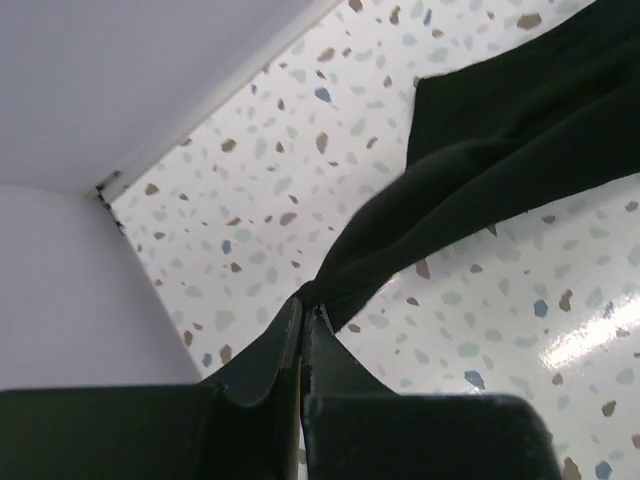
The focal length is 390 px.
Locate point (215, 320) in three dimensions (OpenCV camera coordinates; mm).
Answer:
(-127, 89, 447)

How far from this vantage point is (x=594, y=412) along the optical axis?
0.337 meters

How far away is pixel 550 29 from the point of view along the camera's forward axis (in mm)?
361

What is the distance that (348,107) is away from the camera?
41.4cm

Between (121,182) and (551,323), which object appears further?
(121,182)

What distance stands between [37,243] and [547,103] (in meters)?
0.523

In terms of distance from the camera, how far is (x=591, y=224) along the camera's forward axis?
34.5cm

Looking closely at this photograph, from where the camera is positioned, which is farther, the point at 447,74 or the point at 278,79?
the point at 278,79

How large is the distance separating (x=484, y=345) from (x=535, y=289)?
0.228 ft

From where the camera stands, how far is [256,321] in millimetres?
432

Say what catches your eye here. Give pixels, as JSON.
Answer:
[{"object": "black t-shirt", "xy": [480, 190]}]

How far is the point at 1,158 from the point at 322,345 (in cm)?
45.6

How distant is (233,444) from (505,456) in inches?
1.15

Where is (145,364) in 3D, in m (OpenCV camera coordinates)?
(-0.202, 0.135, 0.432)

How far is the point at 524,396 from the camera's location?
35.3cm

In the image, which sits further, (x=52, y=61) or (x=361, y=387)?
(x=52, y=61)

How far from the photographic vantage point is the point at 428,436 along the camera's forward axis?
0.031 meters

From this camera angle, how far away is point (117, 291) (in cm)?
46.4
